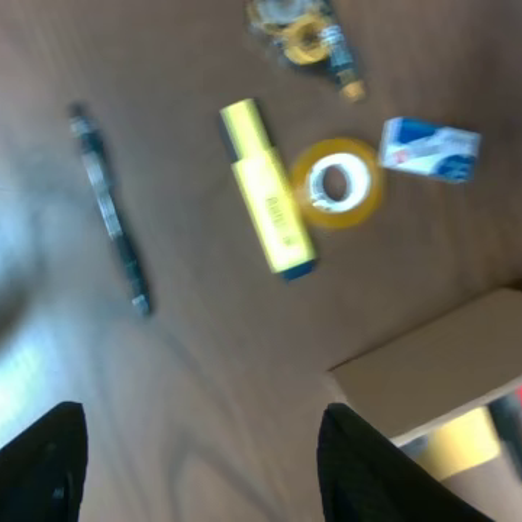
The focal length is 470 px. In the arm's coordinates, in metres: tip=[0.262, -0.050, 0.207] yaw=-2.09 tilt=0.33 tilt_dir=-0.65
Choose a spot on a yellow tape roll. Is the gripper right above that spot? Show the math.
Yellow tape roll: pixel (345, 154)
Spot straight below the gripper: (183, 271)
Error right in the picture ≈ 0.098 m
Error up in the picture ≈ 0.076 m
Picture right, in the arm's axes = (cos(yaw), sin(yaw)) = (cos(-2.09), sin(-2.09)) = (-0.496, -0.868)
Picture up, in the arm's axes = (-sin(yaw), cos(yaw)) = (0.868, -0.496)
Move = error right * picture right + error up * picture up = 0.098 * (-0.496, -0.868) + 0.076 * (0.868, -0.496) = (0.017, -0.123) m
Goal = tip + move = (0.262, -0.050) + (0.017, -0.123) = (0.279, -0.173) m
Distance to move = sqrt(0.017^2 + (-0.123)^2) = 0.124 m
Lined up (within 0.02 m)? 0.124 >= 0.02, so no
